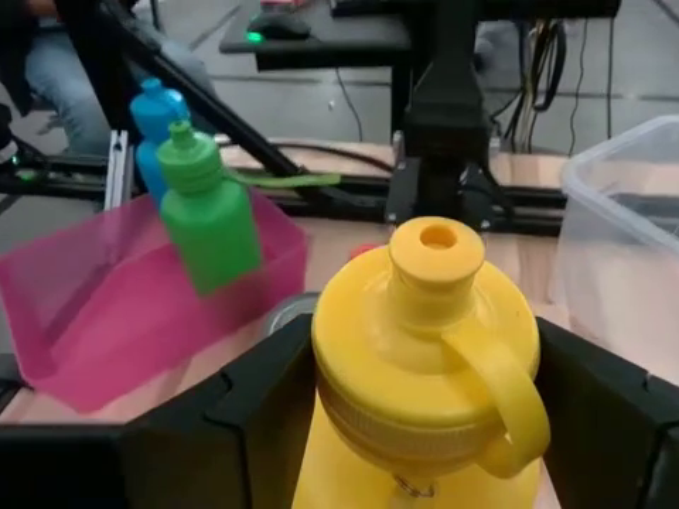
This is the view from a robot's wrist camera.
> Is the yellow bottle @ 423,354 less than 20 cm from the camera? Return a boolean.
True
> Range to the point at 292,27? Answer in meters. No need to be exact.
0.87 m.
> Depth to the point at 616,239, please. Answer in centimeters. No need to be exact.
35 cm.
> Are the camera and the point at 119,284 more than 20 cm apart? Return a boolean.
True
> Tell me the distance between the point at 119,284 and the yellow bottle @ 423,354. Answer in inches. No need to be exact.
20 in.
